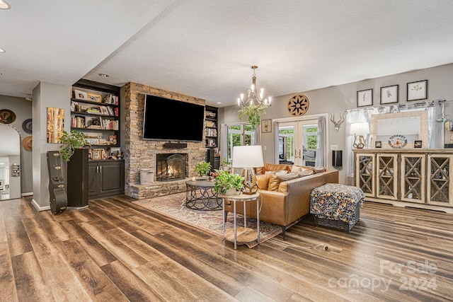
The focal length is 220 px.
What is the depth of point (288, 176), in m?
3.289
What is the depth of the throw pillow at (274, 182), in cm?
315.8
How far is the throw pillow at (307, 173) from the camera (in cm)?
368.6
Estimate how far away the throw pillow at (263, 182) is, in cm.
323.8
